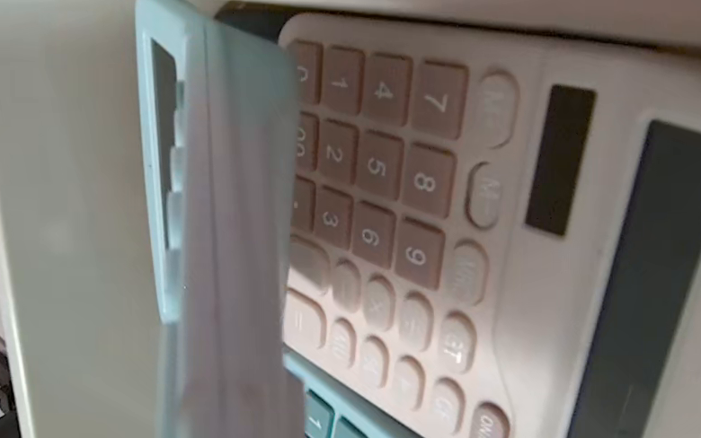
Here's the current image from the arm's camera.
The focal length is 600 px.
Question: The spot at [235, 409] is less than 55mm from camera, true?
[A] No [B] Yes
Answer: [A] No

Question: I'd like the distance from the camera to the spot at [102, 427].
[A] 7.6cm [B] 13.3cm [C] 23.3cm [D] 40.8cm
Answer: [C] 23.3cm

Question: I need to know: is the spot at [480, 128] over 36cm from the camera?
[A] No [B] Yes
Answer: [A] No

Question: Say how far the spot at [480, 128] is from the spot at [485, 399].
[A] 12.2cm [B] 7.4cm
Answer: [B] 7.4cm

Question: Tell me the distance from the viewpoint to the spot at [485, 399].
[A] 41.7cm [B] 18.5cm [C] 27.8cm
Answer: [B] 18.5cm

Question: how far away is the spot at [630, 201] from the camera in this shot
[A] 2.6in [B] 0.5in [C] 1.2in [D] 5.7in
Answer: [D] 5.7in

